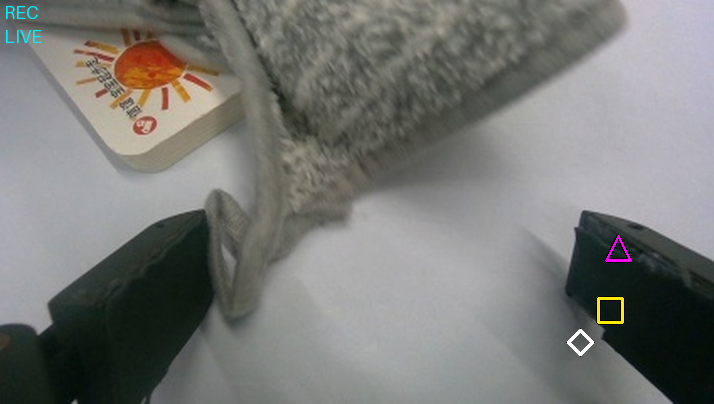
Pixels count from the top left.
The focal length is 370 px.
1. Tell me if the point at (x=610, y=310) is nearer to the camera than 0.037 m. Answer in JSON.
{"estimate": false}
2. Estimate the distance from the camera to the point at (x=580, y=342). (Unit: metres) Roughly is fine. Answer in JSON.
{"estimate_m": 0.09}
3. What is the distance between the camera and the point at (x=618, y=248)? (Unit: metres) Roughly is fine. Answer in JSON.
{"estimate_m": 0.07}
